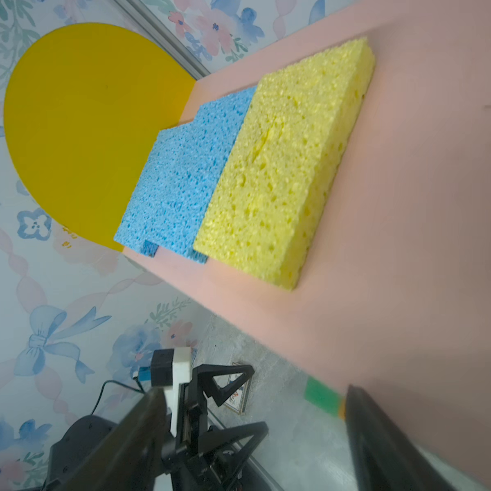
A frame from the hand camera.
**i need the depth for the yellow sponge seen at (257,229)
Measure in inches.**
5.6 inches

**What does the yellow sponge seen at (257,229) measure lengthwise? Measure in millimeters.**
120 millimeters

